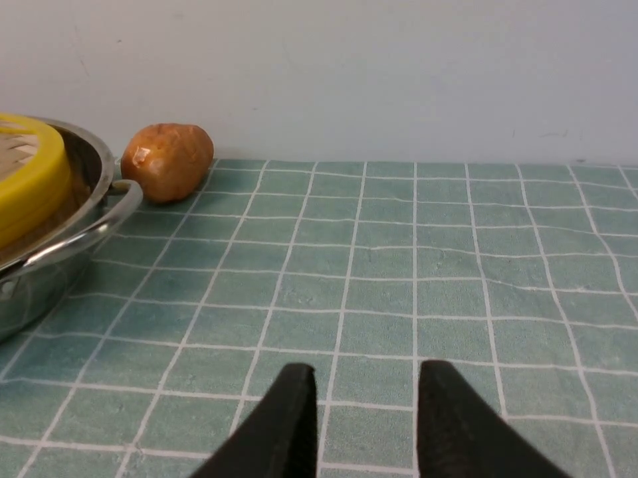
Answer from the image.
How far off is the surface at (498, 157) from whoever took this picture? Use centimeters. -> Approximately 54.5 centimeters.
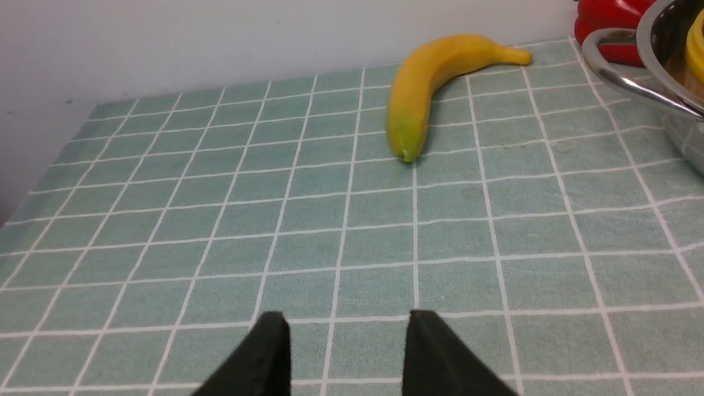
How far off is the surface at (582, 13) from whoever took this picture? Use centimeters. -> Approximately 49.0 centimeters.
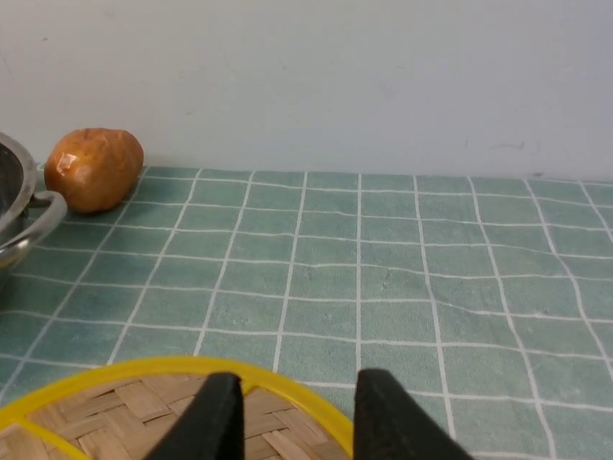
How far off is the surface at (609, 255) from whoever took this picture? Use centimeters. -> Approximately 46.0 centimeters.
